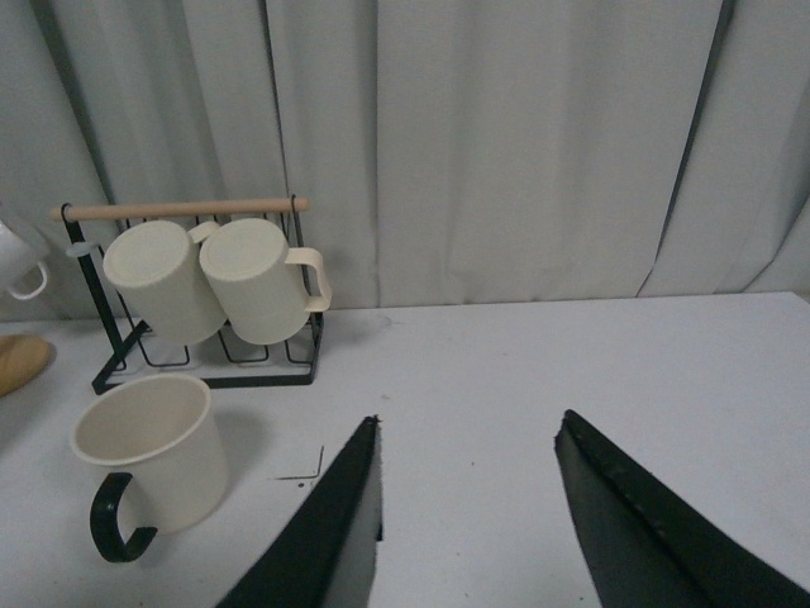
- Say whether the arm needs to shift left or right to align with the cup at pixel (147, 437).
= left
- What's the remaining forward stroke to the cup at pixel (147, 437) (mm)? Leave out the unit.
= 225
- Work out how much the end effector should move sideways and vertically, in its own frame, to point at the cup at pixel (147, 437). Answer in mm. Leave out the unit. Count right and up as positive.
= (-220, -225)
